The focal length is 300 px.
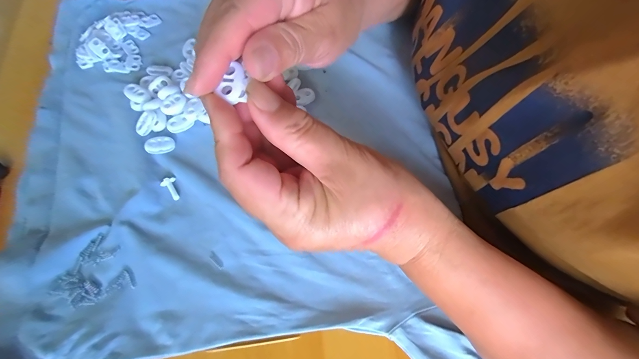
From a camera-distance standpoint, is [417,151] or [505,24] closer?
[505,24]

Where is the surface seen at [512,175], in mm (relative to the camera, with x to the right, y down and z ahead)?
(112, -2, 171)

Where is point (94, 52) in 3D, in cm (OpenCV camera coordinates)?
(-20.9, -11.9, 27.5)

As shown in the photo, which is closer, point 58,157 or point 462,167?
point 462,167

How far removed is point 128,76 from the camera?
27.5 centimetres

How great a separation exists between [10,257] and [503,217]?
338 millimetres

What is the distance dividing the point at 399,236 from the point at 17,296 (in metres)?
0.254

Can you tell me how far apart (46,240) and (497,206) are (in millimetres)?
316

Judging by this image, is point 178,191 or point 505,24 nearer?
point 505,24

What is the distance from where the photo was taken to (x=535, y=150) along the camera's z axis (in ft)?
0.514

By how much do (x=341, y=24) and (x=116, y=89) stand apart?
21.8cm

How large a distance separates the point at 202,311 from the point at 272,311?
0.048 m

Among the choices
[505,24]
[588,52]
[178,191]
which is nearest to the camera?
[588,52]

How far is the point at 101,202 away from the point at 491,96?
283 millimetres

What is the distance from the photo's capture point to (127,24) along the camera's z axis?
0.290m

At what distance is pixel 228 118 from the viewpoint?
0.444ft

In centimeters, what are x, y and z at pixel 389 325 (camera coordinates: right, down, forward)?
(4.8, 9.9, 20.0)

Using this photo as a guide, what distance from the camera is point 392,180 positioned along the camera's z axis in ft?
0.474

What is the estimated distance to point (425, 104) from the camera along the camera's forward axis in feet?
0.754

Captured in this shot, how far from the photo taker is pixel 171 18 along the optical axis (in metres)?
0.306

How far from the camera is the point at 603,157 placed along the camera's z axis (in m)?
0.131

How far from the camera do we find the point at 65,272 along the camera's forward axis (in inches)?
8.25

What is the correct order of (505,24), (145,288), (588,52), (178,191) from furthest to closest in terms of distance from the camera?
(178,191) > (145,288) > (505,24) > (588,52)
